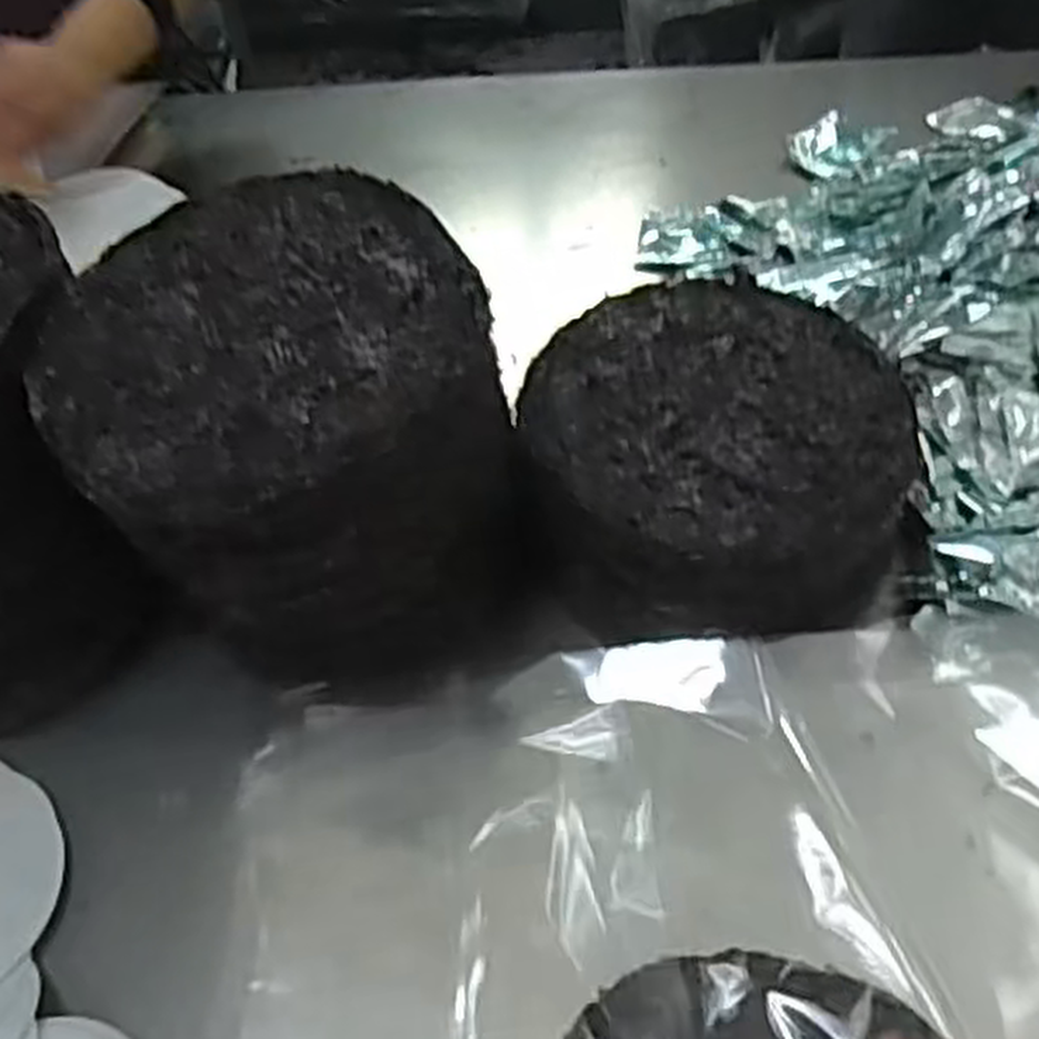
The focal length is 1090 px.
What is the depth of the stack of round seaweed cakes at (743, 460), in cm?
59.7
